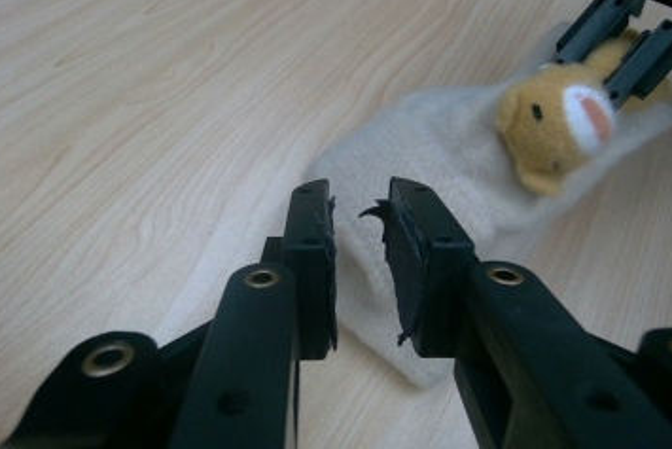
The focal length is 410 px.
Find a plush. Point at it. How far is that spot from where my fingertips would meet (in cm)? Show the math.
Where the fingertips would meet: at (366, 249), depth ≈ 11.4 cm
Plush: at (551, 112), depth ≈ 14.0 cm
Ahead = object depth − fingertip depth = 14.0 − 11.4 = 2.6 cm
Right of the fingertips ≈ 6.6 cm
Down from the fingertips ≈ -4.5 cm
Straight-line distance = √(ahead² + right² + down²) = √(2.6² + 6.6² + (-4.5)²) = 8.4 cm
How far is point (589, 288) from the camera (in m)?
0.216
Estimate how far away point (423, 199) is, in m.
0.098
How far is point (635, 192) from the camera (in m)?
0.252
